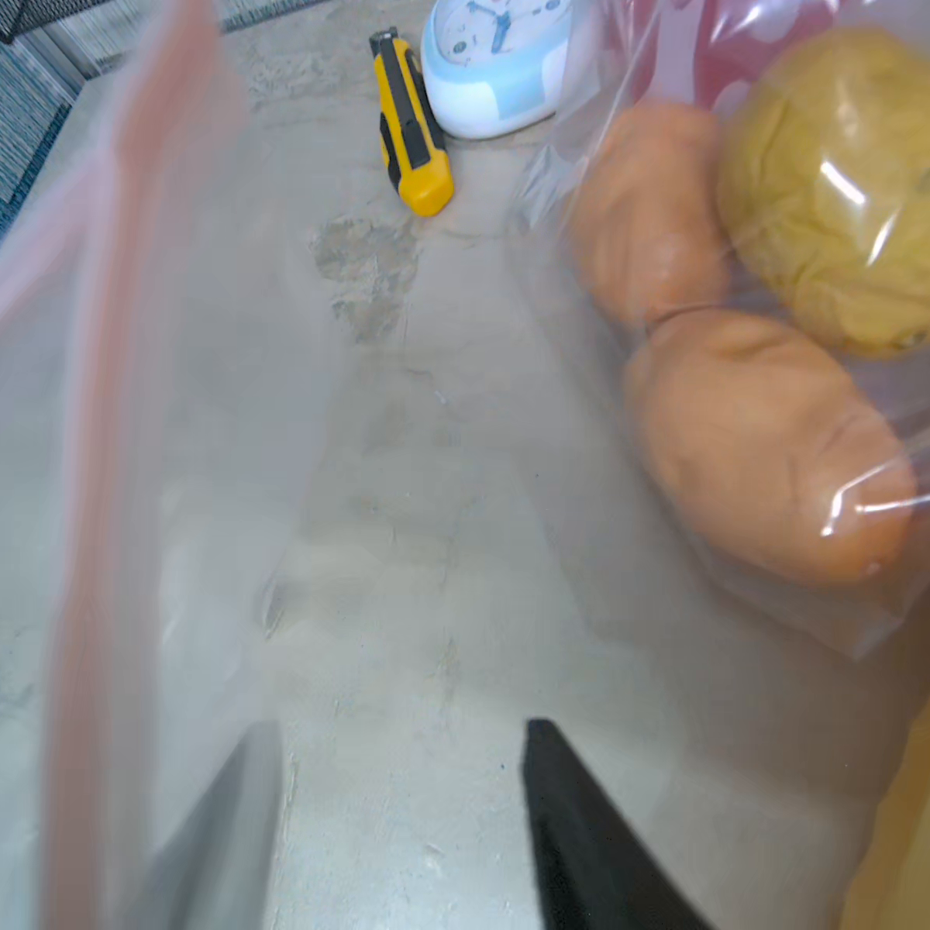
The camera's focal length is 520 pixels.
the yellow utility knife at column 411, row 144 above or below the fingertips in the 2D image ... Above.
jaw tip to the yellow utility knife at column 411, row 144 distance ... 30.4 centimetres.
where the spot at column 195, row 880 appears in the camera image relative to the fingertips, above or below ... Below.
